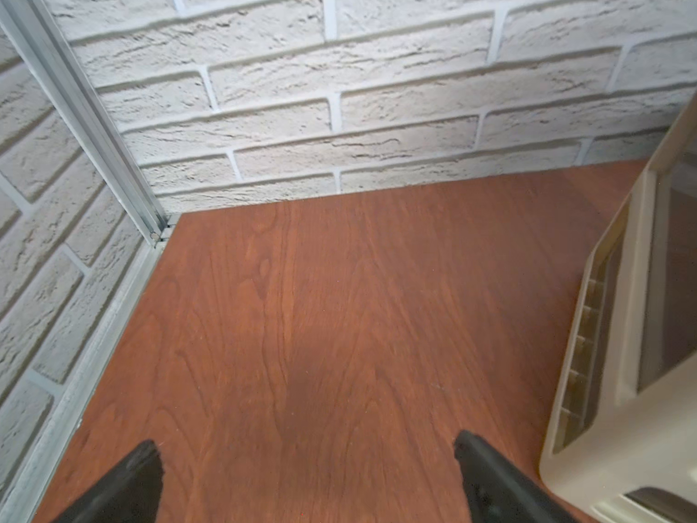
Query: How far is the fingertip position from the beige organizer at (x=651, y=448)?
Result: About 0.135 m.
